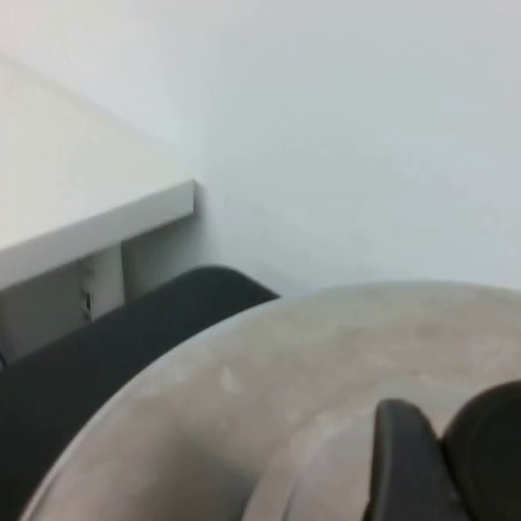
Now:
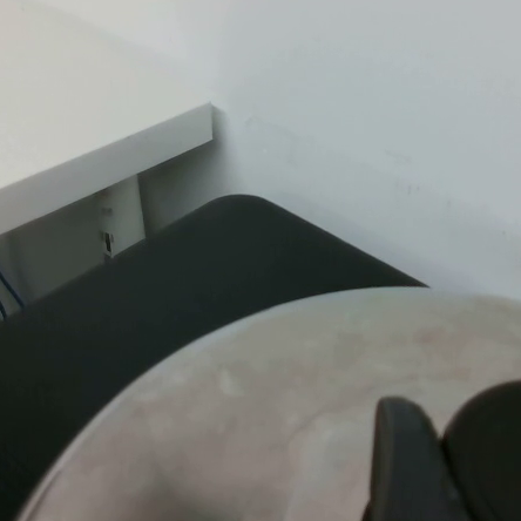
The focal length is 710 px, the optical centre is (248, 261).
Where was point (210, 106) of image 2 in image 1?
[193, 181]
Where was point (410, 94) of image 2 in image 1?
[373, 190]
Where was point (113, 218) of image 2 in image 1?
[94, 279]
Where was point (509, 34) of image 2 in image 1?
[459, 148]
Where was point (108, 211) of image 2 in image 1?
[90, 272]
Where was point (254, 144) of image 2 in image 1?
[231, 220]
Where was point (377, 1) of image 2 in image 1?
[346, 108]
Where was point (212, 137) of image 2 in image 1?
[193, 210]
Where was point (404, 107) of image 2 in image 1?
[367, 201]
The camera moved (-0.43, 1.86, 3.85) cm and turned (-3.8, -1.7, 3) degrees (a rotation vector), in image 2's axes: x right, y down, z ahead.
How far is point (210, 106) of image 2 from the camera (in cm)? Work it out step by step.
Match in image 1: (193, 181)
Lens distortion: small
Corrected for the turn = (193, 181) rotated by (3.8, 1.7, -3) degrees = (208, 136)
Shift in y = 136 − 106 = 30 px
Pixels from centre = 136 − 261 = -125 px
Depth = (focal length × move down − pixels from centre × move ahead) ÷ shift = (710 × 1.86 − (-125) × 3.85) ÷ 30 = (1320.6 − (-481.25)) ÷ 30 = 1801.85 ÷ 30 = 60.1 cm
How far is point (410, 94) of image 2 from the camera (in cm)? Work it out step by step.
Match in image 1: (373, 190)
Lens distortion: small
Corrected for the turn = (373, 190) rotated by (3.8, 1.7, -3) degrees = (391, 134)
Shift in y = 134 − 94 = 40 px
Pixels from centre = 134 − 261 = -127 px
Depth = (focal length × move down − pixels from centre × move ahead) ÷ shift = (710 × 1.86 − (-127) × 3.85) ÷ 40 = (1320.6 − (-488.95)) ÷ 40 = 1809.55 ÷ 40 = 45.2 cm
